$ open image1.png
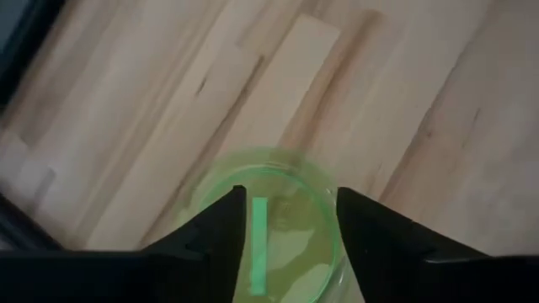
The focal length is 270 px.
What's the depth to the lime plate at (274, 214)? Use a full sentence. The lime plate at (274, 214) appears at a camera distance of 220 mm.
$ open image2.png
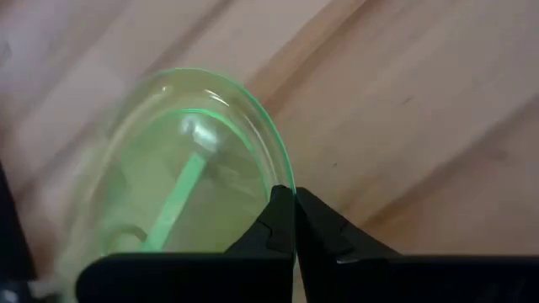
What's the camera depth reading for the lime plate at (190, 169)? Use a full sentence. In this image, the depth of the lime plate at (190, 169) is roughly 146 mm.
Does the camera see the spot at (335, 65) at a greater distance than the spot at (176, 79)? No.
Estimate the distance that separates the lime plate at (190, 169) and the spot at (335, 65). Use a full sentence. The spot at (335, 65) lies at a distance from the lime plate at (190, 169) of about 91 mm.
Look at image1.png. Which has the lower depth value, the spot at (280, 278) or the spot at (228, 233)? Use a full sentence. In the comparison between the spot at (280, 278) and the spot at (228, 233), the closer to the camera is the spot at (228, 233).
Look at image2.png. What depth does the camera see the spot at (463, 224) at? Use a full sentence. The z-distance from the camera to the spot at (463, 224) is 105 mm.
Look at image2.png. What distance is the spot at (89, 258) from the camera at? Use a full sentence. The camera sees the spot at (89, 258) at a depth of 165 mm.
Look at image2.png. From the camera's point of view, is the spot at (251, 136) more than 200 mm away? No.
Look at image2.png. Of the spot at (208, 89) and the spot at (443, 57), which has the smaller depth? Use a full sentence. Of the spot at (443, 57) and the spot at (208, 89), the one nearer the lens is the spot at (443, 57).
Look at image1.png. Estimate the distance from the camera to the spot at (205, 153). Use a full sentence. The estimated depth of the spot at (205, 153) from the camera is 237 mm.
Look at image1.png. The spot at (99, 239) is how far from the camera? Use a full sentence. The spot at (99, 239) sits 245 mm from the camera.
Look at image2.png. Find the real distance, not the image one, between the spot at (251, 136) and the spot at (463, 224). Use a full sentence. Taking depth into account, the spot at (251, 136) and the spot at (463, 224) are 97 mm apart.
